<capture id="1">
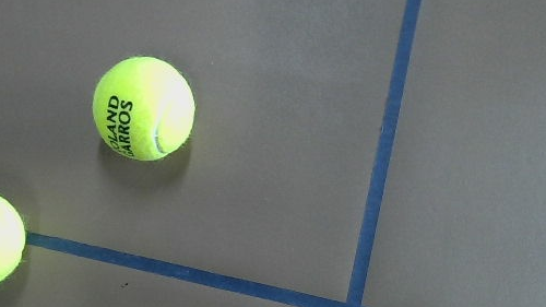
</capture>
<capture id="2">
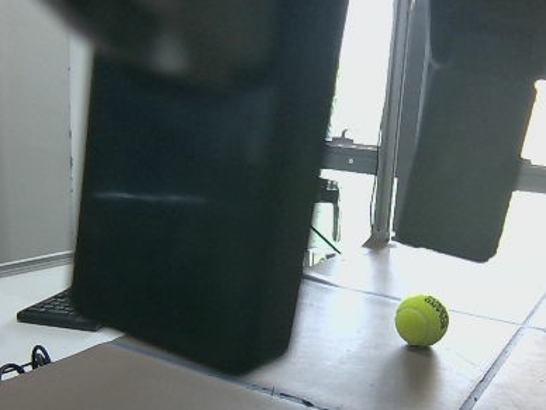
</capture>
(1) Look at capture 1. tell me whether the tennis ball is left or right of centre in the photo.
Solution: left
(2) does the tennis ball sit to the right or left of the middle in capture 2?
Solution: right
